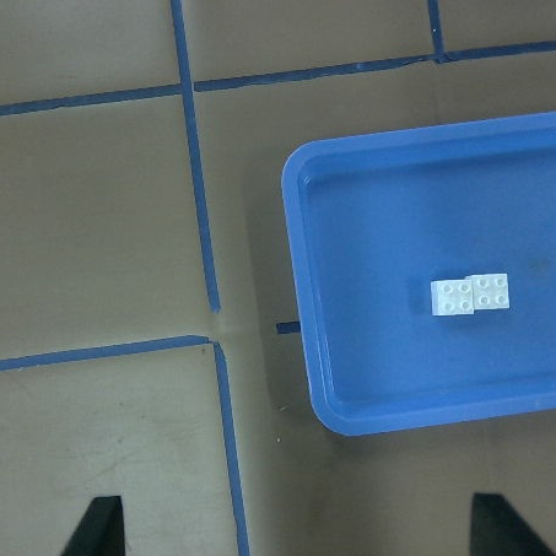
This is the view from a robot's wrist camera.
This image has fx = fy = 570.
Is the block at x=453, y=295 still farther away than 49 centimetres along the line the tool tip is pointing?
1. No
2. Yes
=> 1
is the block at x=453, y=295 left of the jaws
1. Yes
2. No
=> 2
